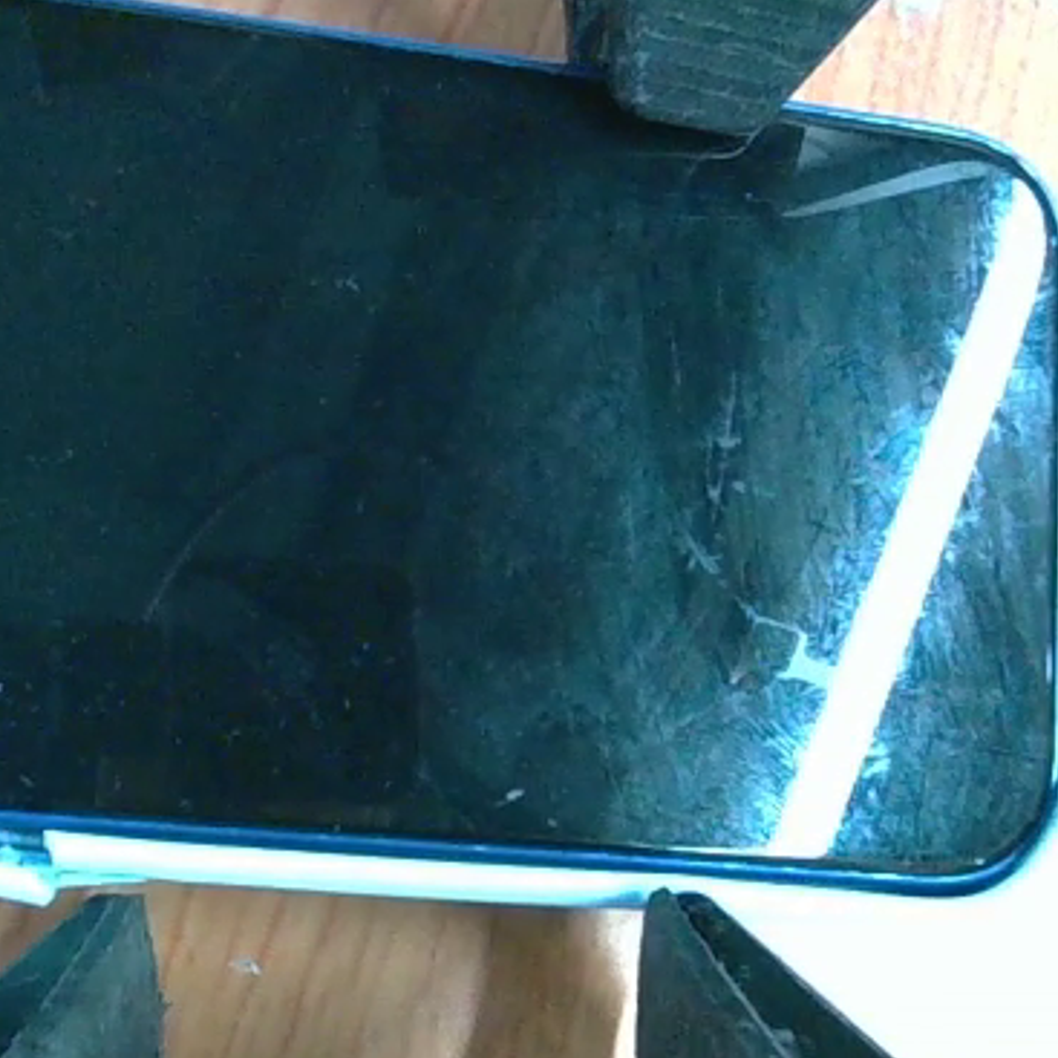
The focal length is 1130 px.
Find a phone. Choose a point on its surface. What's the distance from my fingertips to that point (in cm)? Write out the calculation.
Where the fingertips would meet: at (395, 967), depth ≈ 9.5 cm
Phone: at (64, 436), depth ≈ 9.4 cm
Ahead = object depth − fingertip depth = 9.4 − 9.5 = -0.1 cm
Right of the fingertips ≈ -2.8 cm
Down from the fingertips ≈ -4.5 cm
Straight-line distance = √(ahead² + right² + down²) = √((-0.1)² + (-2.8)² + (-4.5)²) = 5.3 cm
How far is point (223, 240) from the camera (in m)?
0.099
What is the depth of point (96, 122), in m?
0.100
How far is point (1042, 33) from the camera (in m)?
0.135
